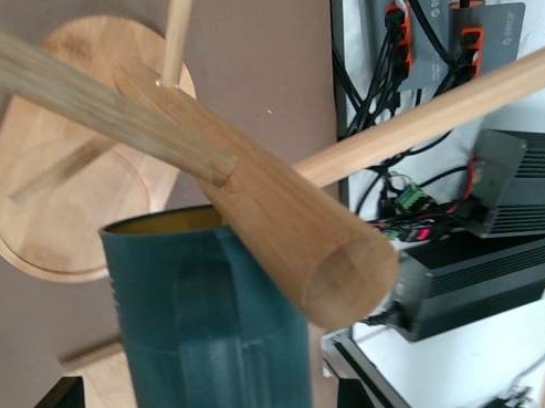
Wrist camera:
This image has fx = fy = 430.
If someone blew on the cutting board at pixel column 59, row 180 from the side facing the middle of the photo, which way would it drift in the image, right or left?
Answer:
Left.
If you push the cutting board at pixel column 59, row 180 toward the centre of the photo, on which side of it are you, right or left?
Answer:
Left.
